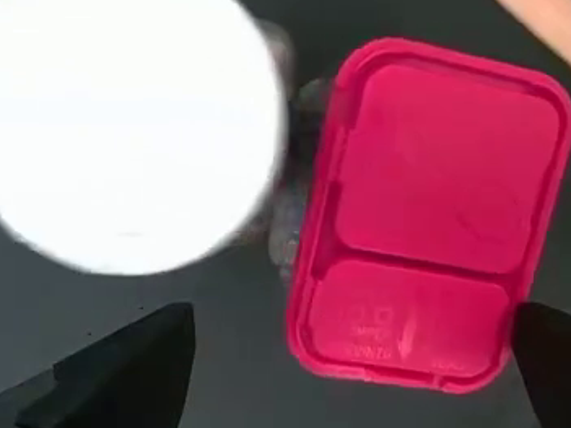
What's the camera-distance offset of the point at (492, 0) beyond the point at (174, 231), in m?
0.096
i need the depth for the point at (124, 336)
Report lengths in m.
0.090
am i right that the point at (230, 306) is further from camera than the point at (563, 96)
(yes/no)
Yes
Estimate the camera's range to the point at (498, 419). Report lengths in m.
0.189
Estimate the distance from the camera to the point at (537, 101). Report lengths in m.
0.098
distance from the point at (498, 419) to the point at (537, 101), in m?
0.137
